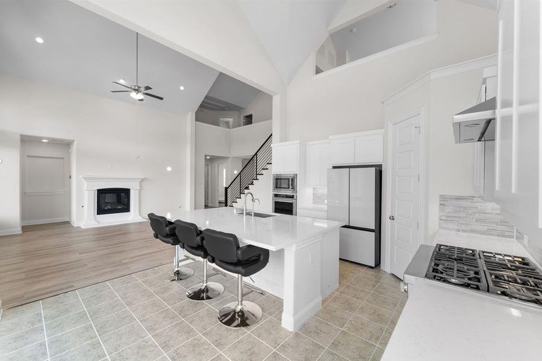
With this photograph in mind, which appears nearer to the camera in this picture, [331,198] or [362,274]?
[362,274]

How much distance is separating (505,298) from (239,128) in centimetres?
958

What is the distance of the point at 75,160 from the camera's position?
654 cm

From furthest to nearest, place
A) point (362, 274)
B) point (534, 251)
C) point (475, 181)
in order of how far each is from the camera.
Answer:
point (362, 274) > point (475, 181) > point (534, 251)

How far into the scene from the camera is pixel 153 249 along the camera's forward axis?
472cm

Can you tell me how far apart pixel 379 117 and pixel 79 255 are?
6.53 meters

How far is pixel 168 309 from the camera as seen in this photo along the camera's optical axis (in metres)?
2.58

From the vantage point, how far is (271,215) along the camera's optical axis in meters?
3.57

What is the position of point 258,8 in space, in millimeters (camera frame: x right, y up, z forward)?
(-256, 3565, 4731)

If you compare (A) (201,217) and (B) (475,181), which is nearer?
(B) (475,181)

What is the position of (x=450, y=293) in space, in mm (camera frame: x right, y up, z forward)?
(877, -554, 1108)

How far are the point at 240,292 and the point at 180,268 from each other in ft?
5.61

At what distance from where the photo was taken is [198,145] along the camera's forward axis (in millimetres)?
9162

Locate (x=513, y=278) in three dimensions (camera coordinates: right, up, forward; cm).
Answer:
(134, -54, 125)

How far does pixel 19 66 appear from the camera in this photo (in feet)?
18.1

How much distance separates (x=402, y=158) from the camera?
11.3 feet

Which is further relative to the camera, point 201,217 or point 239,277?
point 201,217

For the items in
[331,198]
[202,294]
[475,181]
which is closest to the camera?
[475,181]

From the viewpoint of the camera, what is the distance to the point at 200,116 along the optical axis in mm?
11193

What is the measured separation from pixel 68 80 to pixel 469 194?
29.7 ft

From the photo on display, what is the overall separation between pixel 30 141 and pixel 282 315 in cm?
889

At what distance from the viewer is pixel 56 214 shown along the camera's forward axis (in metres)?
7.36

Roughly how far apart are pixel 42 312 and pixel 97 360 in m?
1.29
